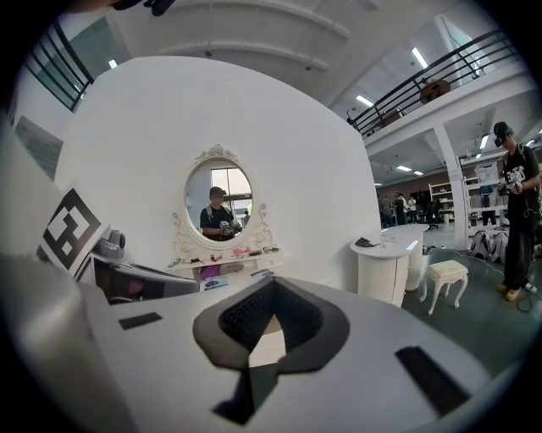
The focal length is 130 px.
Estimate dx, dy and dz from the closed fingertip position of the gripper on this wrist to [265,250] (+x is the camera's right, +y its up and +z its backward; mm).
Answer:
(-44, -172, -685)

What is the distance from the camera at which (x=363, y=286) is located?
826mm

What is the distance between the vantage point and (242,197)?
2.789ft

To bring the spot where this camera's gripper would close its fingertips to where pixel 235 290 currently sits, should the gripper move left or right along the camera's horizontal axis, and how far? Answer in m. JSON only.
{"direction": "left", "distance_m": 0.162}

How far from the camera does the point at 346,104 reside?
11.224ft

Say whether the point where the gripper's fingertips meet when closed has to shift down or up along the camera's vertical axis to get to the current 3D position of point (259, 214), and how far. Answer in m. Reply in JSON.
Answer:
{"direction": "up", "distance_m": 0.059}

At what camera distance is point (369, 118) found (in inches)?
103.56

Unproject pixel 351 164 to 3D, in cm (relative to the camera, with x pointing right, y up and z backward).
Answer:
(82.7, 54.5, -119.6)

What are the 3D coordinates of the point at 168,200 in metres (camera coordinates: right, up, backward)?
(-0.676, 0.098, -0.683)

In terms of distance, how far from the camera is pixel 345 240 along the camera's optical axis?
3.576 ft

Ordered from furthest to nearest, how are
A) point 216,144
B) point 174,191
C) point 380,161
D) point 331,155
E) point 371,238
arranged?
point 380,161 > point 331,155 > point 371,238 > point 216,144 > point 174,191

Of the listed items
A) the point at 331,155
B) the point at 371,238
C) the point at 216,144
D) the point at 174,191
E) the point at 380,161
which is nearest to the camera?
the point at 174,191

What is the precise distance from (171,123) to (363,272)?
72.93 inches

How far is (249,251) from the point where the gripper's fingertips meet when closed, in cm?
65.3

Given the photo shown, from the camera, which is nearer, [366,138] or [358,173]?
[358,173]

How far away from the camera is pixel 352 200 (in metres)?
1.155

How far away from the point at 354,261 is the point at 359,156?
1193 millimetres

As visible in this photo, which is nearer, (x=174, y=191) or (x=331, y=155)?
(x=174, y=191)

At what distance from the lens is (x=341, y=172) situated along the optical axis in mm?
1136

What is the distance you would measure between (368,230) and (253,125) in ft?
4.995

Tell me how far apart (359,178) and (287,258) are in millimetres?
1146

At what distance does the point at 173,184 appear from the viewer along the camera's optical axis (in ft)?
2.278

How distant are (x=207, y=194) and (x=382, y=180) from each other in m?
6.973

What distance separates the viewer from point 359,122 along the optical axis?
9.834 ft

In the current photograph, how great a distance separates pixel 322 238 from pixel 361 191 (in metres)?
0.736

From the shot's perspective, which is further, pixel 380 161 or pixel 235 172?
pixel 380 161

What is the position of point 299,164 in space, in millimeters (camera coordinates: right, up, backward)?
(208, 412, -985)
